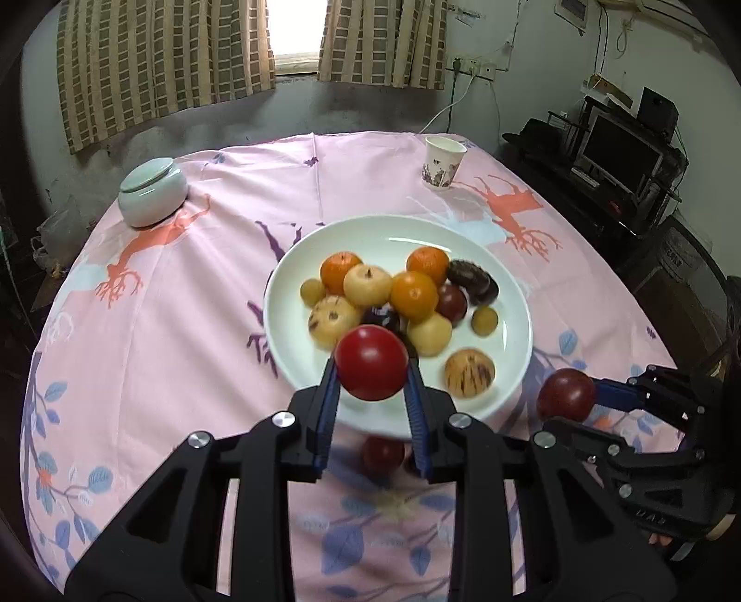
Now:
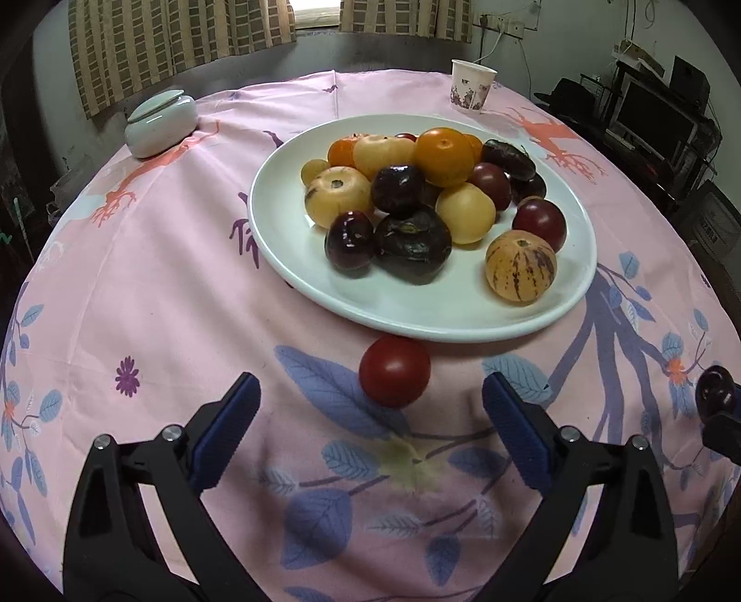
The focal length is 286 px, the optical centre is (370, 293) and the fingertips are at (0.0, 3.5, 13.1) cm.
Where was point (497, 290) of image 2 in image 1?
[449, 390]
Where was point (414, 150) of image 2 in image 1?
[391, 290]
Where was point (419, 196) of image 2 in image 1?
[395, 327]
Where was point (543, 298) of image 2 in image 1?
[484, 393]
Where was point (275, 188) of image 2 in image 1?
[280, 302]
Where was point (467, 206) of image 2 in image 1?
[430, 332]
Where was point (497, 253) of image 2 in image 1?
[452, 366]
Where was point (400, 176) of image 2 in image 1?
[381, 319]
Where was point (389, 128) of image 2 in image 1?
[369, 233]
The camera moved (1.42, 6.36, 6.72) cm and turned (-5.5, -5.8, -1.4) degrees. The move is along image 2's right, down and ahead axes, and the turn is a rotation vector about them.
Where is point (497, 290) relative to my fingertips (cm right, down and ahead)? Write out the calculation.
In image 1: (449, 390)
Lens distortion: too large to triangulate
Estimated depth: about 14.6 cm
Right of the camera: about 7.0 cm
Down from the camera: about -0.2 cm
Offset = (right, down, depth) - fingertips = (7.0, -0.2, 14.6) - (0.0, 3.5, 13.1) = (7.0, -3.7, 1.5) cm
Between the fingers? no
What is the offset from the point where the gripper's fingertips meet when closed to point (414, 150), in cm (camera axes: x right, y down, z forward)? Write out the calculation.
In image 1: (391, 290)
Lens distortion: too large to triangulate
Estimated depth: about 14.8 cm
Right of the camera: about 2.5 cm
Down from the camera: about -8.2 cm
Offset = (right, down, depth) - fingertips = (2.5, -8.2, 14.8) - (0.0, 3.5, 13.1) = (2.5, -11.7, 1.7) cm
Between the fingers? no
